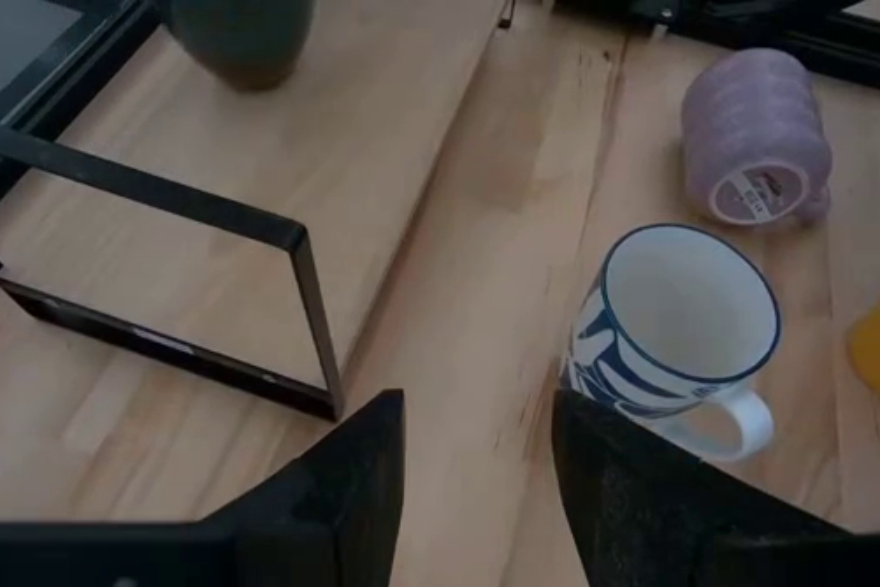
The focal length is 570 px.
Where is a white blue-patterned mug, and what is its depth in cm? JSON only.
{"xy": [675, 331], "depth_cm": 25.6}
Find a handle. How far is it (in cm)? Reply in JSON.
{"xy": [738, 401], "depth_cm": 25.0}
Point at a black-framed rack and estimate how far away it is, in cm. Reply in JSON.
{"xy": [83, 167], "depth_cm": 17.9}
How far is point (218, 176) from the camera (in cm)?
35.3
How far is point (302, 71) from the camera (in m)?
0.40
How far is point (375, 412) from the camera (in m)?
0.09
